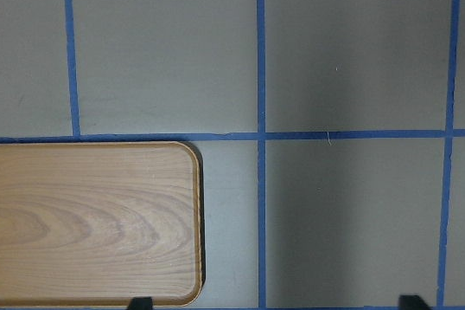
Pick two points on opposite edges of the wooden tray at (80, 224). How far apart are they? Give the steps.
Actual size ≈ 22.4 cm
Edges: (83, 143), (84, 305)
Apparent size = √((84 - 83)² + (305 - 143)²) = 162 px
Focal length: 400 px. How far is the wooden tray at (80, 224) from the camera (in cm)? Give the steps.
Depth = focal length · actual size / apparent size = 400 · 22.4 / 162 = 55.3 cm
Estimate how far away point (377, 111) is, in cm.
51.8
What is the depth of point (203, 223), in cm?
53.9
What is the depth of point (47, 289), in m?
0.551
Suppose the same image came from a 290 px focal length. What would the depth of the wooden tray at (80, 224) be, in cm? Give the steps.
Depth = focal length · actual size / apparent size = 290 · 22.4 / 162 = 40.1 cm
